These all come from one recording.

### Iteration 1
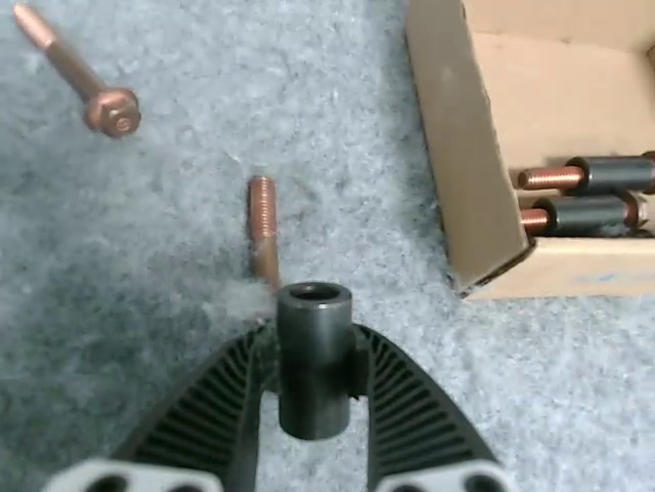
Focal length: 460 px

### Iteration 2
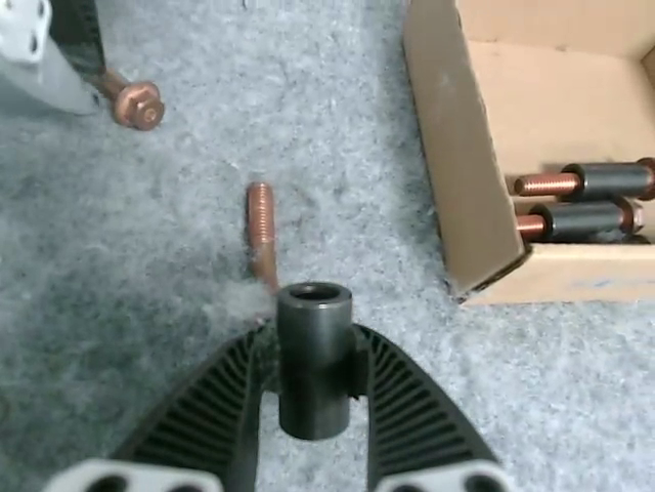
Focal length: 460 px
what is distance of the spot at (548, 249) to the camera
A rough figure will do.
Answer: about 14 centimeters
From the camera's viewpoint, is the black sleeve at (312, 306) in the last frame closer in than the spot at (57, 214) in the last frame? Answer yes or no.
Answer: yes
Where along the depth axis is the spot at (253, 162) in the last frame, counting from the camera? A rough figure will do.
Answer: about 19 centimeters
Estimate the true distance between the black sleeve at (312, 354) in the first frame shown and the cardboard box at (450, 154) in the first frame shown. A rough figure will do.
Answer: about 11 centimeters
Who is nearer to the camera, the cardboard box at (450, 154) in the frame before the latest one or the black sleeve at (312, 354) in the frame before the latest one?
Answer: the black sleeve
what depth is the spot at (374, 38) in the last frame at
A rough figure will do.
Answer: about 23 centimeters
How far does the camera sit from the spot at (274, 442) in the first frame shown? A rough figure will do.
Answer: about 15 centimeters
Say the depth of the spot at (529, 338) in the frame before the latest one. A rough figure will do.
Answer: about 18 centimeters
